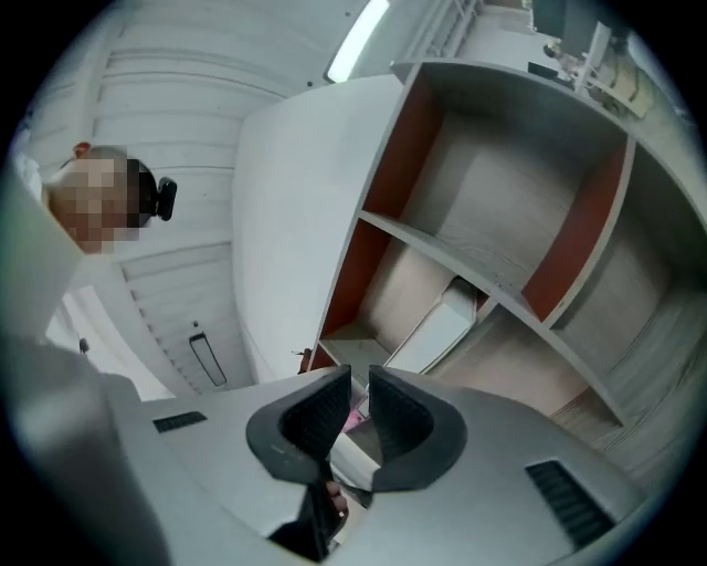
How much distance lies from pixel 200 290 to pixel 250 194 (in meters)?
1.427

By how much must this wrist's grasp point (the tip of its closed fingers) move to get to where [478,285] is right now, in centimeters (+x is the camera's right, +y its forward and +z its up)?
(14.2, 5.3, 5.3)

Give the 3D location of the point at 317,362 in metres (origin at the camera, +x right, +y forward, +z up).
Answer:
(-0.118, 0.487, -0.239)

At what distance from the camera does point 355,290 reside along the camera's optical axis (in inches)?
14.97

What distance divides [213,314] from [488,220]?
263.0 cm

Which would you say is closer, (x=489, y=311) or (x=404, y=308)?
(x=489, y=311)

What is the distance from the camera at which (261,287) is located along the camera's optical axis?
1001 mm

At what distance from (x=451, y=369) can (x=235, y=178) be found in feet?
5.757

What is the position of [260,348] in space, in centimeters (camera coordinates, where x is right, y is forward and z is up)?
(-95.4, 148.1, -63.5)

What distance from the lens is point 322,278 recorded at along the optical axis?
553mm

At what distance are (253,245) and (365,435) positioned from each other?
1.147m

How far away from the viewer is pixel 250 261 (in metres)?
1.057

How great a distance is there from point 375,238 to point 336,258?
20.4 cm

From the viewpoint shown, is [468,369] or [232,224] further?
[232,224]

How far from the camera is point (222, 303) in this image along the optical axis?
1813 millimetres

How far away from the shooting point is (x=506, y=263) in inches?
8.70

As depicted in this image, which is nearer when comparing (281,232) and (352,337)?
(352,337)

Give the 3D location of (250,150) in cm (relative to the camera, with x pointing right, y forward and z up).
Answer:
(-68.0, 79.8, 86.9)

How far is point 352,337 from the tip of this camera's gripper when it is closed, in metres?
0.345

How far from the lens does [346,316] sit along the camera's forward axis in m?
0.436

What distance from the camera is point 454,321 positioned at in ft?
0.543

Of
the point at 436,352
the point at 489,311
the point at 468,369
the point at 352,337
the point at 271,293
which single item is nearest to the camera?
the point at 489,311

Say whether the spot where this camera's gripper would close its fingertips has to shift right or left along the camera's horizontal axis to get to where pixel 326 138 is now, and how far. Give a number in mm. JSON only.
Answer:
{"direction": "left", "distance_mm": 81}

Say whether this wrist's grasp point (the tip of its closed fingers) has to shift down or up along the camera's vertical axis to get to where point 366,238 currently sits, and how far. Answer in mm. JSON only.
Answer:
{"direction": "up", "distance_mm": 136}

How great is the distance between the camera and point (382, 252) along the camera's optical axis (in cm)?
36.8

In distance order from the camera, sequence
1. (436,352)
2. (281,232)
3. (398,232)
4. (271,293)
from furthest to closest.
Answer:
1. (271,293)
2. (281,232)
3. (398,232)
4. (436,352)

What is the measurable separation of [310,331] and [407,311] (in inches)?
18.30
